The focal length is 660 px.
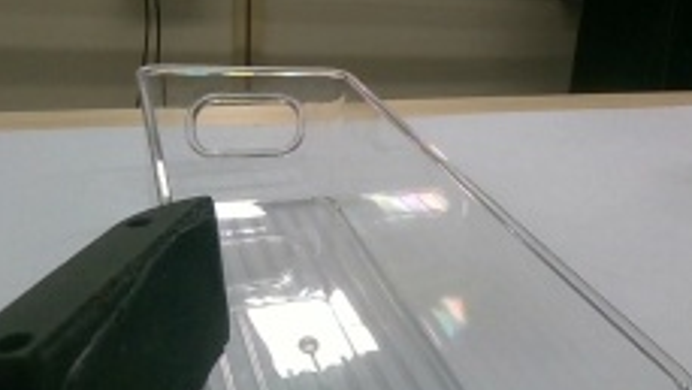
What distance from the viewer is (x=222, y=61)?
1.57 m

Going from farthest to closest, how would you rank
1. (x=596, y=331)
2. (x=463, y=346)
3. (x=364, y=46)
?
(x=364, y=46)
(x=463, y=346)
(x=596, y=331)

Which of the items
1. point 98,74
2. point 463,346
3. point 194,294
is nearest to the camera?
point 194,294

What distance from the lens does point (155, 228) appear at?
0.09 metres

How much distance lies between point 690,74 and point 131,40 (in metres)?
1.33

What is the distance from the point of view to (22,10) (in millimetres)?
1376

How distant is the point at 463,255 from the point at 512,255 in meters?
0.04

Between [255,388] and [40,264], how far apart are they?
0.13 meters

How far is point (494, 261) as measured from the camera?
0.21 m

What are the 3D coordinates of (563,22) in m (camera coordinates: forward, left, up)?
(1.908, -0.661, 0.526)

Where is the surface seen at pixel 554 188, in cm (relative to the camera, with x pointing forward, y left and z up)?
(40.7, -13.4, 0.4)

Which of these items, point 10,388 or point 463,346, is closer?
point 10,388

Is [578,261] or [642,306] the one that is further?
[578,261]

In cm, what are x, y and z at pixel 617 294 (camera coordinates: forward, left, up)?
(29.9, -13.0, -4.8)

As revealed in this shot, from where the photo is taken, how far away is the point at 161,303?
8.3 cm

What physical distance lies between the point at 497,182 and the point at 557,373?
238 millimetres

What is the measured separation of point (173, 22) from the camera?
1.49 metres

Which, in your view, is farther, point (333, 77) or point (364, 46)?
point (364, 46)

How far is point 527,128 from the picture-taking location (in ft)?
1.67

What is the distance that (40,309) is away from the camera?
0.233 ft

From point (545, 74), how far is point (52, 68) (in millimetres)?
1319

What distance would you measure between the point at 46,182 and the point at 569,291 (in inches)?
11.91

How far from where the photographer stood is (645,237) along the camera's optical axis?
0.35m
